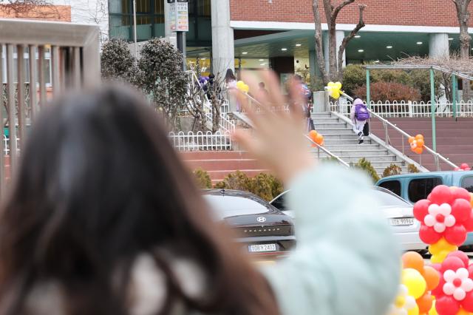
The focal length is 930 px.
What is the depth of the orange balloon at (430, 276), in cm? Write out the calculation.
Opposite edges: (425, 265), (433, 290)
Physical size ≈ 20.7 cm
Apparent size = √((433 − 425)² + (290 − 265)²) = 26 px
Distance = focal length × physical size ÷ apparent size = 930 × 20.7 ÷ 26 = 740.4 cm
